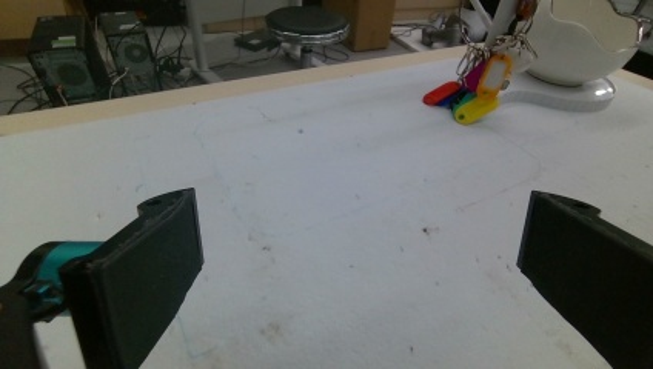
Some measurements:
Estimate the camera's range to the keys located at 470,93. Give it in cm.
about 37 centimeters

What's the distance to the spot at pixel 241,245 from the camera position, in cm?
about 22 centimeters

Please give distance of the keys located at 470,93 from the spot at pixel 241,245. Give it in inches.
about 12 inches

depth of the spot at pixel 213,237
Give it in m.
about 0.23 meters

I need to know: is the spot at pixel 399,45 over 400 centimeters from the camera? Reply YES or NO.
NO

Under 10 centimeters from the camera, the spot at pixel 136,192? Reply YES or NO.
NO

